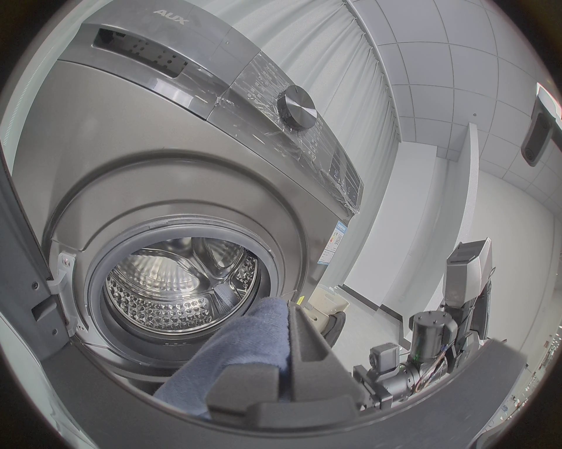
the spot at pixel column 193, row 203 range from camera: 152 millimetres.
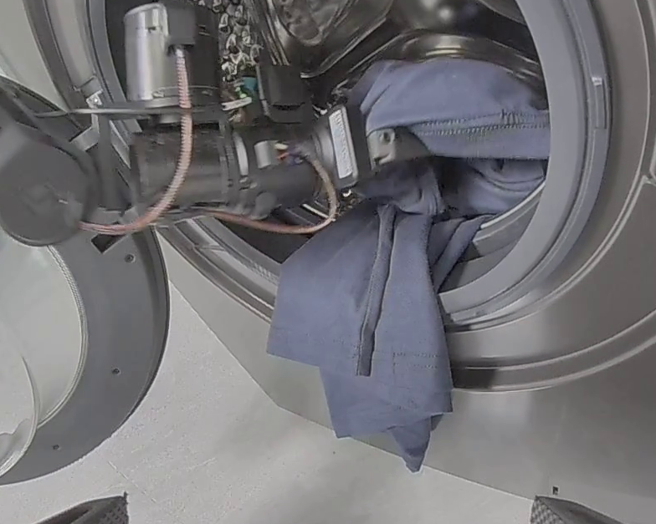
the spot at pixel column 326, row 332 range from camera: 295 millimetres.
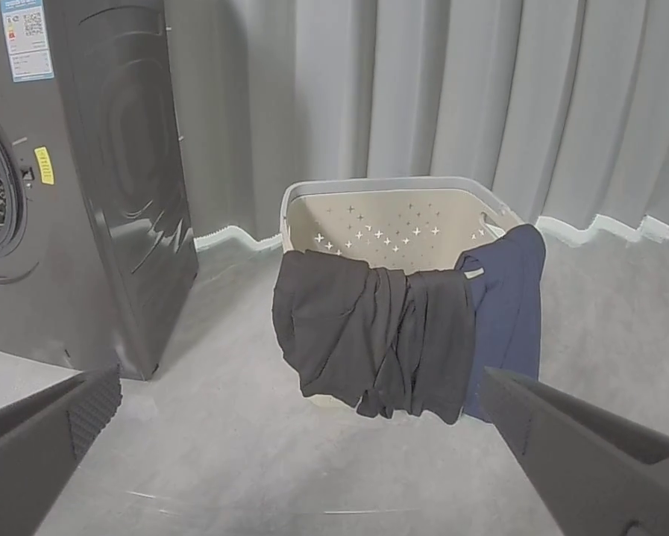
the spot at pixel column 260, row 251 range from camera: 1130 millimetres.
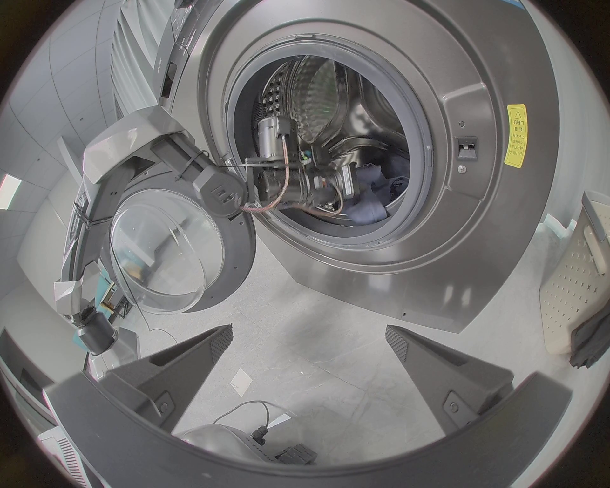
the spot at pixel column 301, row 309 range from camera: 602 millimetres.
